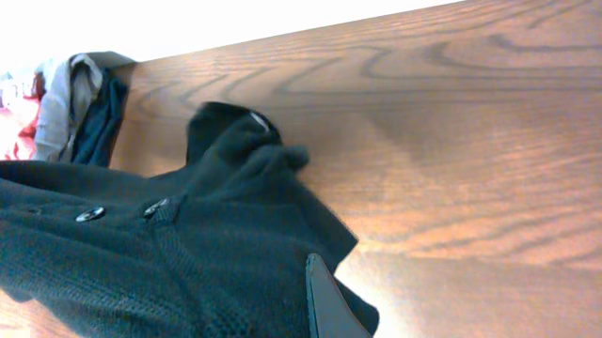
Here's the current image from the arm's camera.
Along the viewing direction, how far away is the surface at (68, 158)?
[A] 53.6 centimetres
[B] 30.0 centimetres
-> A
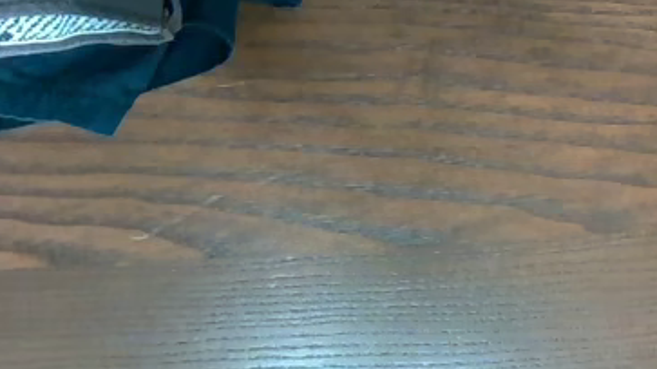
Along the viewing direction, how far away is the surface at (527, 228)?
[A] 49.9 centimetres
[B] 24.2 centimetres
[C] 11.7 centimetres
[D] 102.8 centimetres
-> B
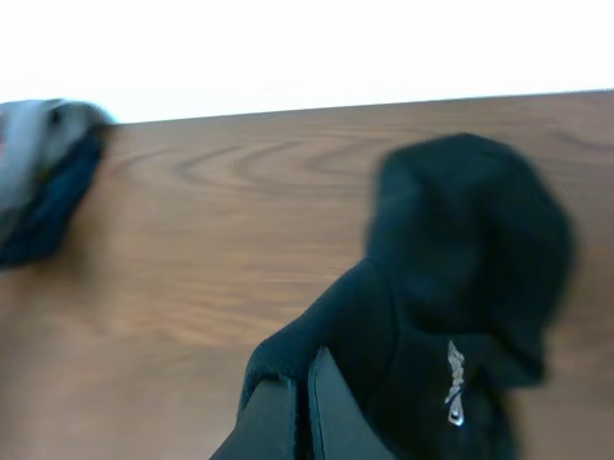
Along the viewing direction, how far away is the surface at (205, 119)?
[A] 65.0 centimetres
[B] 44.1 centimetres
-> A
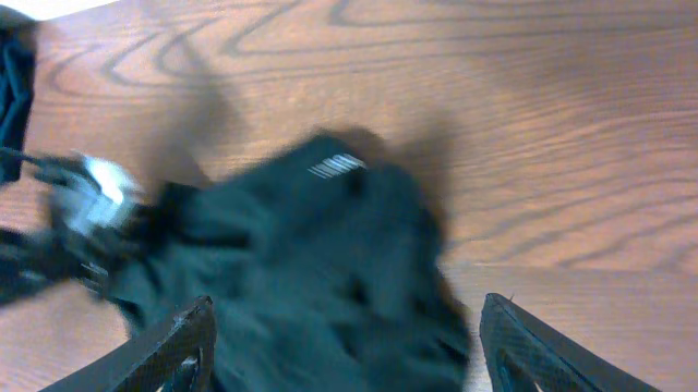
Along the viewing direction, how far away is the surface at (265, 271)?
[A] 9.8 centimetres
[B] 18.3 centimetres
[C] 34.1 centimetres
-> C
